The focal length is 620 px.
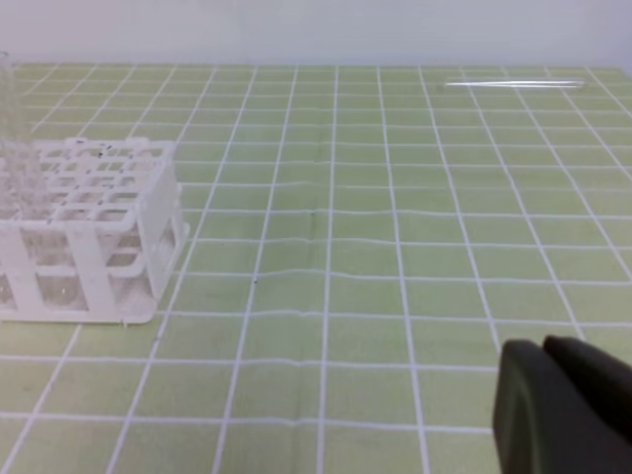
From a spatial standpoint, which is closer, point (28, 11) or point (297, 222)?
point (297, 222)

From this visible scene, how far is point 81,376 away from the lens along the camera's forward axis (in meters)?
0.32

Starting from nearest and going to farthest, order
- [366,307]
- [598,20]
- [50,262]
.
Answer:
1. [50,262]
2. [366,307]
3. [598,20]

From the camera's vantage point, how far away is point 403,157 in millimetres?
546

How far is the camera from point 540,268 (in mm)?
406

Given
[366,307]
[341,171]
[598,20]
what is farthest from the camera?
[598,20]

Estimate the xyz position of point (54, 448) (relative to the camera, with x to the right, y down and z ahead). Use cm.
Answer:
(-11.8, 9.6, 28.0)

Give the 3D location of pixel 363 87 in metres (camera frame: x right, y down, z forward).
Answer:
(0.052, -0.164, 0.693)

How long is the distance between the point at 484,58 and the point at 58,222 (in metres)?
0.59

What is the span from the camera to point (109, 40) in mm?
762

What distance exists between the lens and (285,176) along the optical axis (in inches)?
20.15

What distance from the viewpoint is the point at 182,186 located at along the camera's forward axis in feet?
1.63

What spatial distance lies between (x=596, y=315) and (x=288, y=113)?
36.6 centimetres

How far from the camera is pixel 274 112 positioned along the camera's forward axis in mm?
633

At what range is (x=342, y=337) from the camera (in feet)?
1.14

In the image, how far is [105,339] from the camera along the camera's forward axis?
13.53 inches

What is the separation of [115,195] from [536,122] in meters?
0.42

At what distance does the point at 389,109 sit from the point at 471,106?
0.08 m

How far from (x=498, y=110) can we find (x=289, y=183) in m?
0.26

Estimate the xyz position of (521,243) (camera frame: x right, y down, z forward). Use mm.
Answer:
(140, 5, 431)

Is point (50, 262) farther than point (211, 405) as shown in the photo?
Yes

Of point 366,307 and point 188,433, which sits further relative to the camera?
point 366,307

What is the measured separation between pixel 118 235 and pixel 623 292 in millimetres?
299
